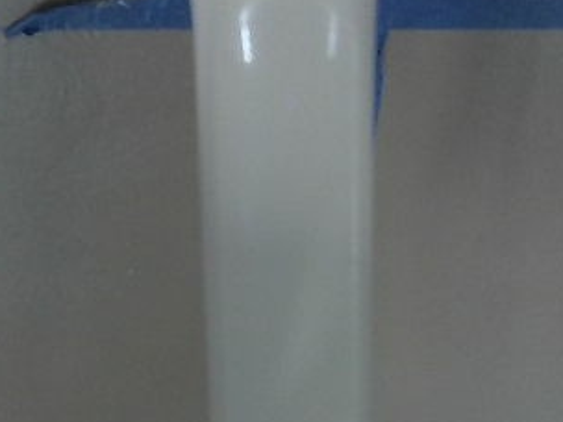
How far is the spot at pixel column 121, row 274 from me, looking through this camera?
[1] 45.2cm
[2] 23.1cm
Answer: [2] 23.1cm
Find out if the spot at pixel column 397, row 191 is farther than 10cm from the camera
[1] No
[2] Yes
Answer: [2] Yes
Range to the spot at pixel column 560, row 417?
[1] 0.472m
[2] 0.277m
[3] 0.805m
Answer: [2] 0.277m
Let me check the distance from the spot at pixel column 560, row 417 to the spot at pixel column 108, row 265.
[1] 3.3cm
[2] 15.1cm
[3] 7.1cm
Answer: [2] 15.1cm
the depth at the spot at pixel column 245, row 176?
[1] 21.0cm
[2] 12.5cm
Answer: [2] 12.5cm
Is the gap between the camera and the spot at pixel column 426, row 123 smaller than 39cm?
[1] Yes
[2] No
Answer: [1] Yes
